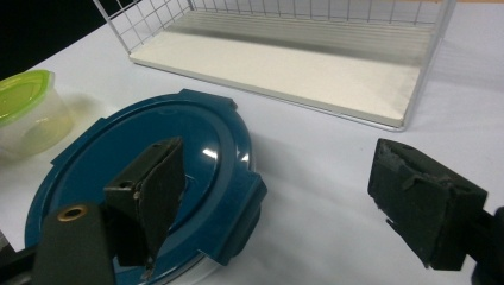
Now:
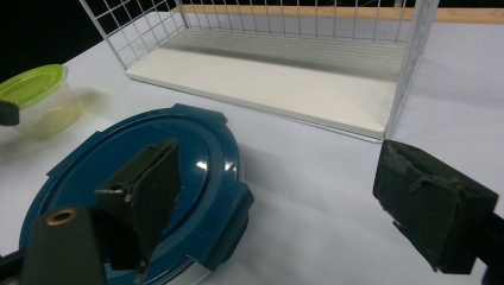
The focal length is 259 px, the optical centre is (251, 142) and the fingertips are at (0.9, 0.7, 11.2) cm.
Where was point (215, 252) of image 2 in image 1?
[227, 246]
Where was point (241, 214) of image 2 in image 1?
[254, 206]
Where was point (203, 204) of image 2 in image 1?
[215, 195]
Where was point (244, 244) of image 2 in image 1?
[256, 235]
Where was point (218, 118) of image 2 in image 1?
[227, 104]
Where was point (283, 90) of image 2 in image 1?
[294, 75]
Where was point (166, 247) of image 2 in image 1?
[175, 241]
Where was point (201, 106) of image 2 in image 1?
[210, 91]
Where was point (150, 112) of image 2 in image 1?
[155, 98]
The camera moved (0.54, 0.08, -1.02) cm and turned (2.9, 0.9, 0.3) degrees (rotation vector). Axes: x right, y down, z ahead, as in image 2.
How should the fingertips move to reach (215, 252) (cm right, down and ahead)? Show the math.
Same point in image 1: (227, 246)
Lens distortion: small
Without the rotation = (227, 246) rotated by (-2.9, -0.9, -0.3) degrees = (223, 262)
Parallax in y = 262 - 252 = 10 px
Pixels from centre = 262 - 142 = 120 px
Depth = (focal length * move down - pixels from centre * move ahead) / parallax = (259 * 0.08 - 120 * (-1.02)) / 10 = (20.72 - (-122.4)) / 10 = 143.12 / 10 = 14.3 cm
Right of the camera = (x - centre x) * depth / focal length = (215 - 251) * 14.3 / 259 = -2.0 cm
Down from the camera = (y - centre y) * depth / focal length = (252 - 142) * 14.3 / 259 = 6.1 cm
Offset = (right, down, depth) - fingertips = (-2.0, 6.1, 14.3) - (0.9, 0.7, 11.2) = (-2.9, 5.4, 3.1) cm
Between the fingers? no
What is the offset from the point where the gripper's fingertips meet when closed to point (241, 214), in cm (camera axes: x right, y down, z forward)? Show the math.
Same point in image 1: (254, 206)
Lens distortion: small
Without the rotation = (254, 206) rotated by (-2.9, -0.9, -0.3) degrees = (250, 220)
Parallax in x = 250 - 241 = 9 px, too small to triangulate
Estimated depth ~ 15.2 cm
Right of the camera = (x - centre x) * depth / focal length = (241 - 251) * 15.2 / 259 = -0.6 cm
Down from the camera = (y - centre y) * depth / focal length = (214 - 142) * 15.2 / 259 = 4.2 cm
Offset = (right, down, depth) - fingertips = (-0.6, 4.2, 15.2) - (0.9, 0.7, 11.2) = (-1.5, 3.5, 4.0) cm
Between the fingers? no
